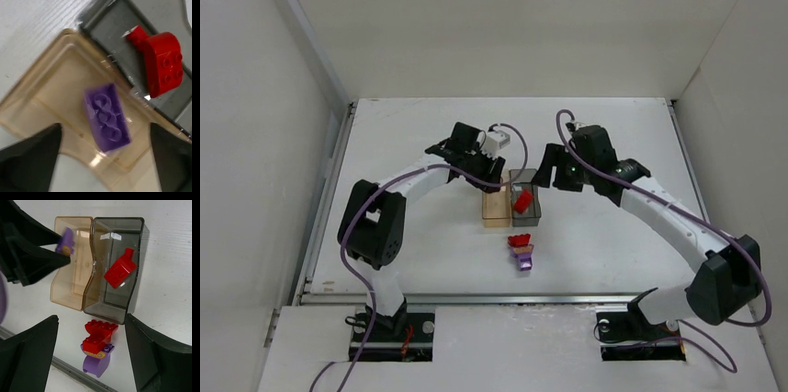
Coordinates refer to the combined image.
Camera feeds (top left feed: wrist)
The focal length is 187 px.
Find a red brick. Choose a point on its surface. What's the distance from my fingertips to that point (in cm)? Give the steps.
Where the fingertips would meet: at (104, 126), depth ≈ 14.9 cm
Red brick: at (163, 62), depth ≈ 17.5 cm
Forward = object depth - fingertip depth = 17.5 - 14.9 = 2.6 cm
Right of the fingertips ≈ 5.5 cm
Down from the fingertips ≈ -5.8 cm
Straight-line distance = √(forward² + right² + down²) = √(2.6² + 5.5² + (-5.8)²) = 8.4 cm
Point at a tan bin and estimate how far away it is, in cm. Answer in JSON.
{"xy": [39, 97], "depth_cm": 18.5}
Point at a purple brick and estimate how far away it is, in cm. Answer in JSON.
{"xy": [106, 117], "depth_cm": 16.5}
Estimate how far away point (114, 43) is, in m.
0.192
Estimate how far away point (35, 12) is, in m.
0.169
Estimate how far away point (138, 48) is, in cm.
19.8
